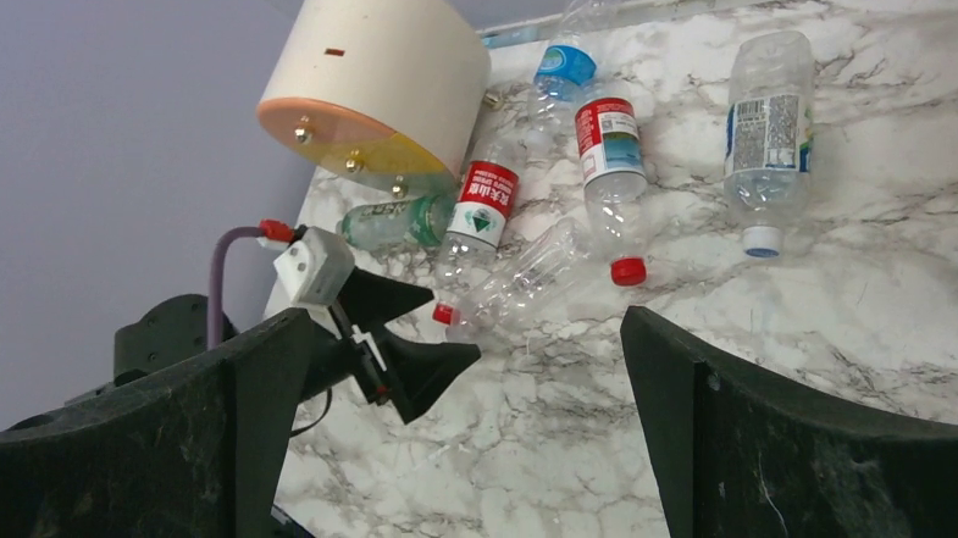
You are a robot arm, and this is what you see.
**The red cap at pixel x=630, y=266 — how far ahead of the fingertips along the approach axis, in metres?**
0.217 m

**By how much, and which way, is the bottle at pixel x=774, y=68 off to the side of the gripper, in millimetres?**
254 mm right

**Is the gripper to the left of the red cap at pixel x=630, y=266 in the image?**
Yes

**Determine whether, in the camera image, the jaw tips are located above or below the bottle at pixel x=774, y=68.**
Below

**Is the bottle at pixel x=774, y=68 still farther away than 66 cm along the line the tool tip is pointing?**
No

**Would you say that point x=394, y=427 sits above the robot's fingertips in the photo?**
No

